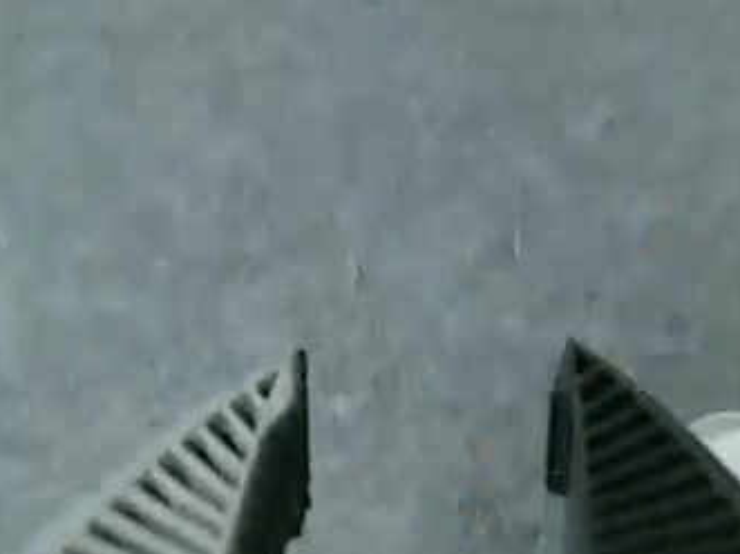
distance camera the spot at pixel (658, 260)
32.6cm

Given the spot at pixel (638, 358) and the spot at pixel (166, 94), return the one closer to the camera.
the spot at pixel (638, 358)

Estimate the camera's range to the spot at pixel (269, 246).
34.0cm

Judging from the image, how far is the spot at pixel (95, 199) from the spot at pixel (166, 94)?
5.3cm

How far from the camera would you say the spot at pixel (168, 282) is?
33.5cm

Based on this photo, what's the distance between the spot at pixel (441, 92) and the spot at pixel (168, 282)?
12.3cm

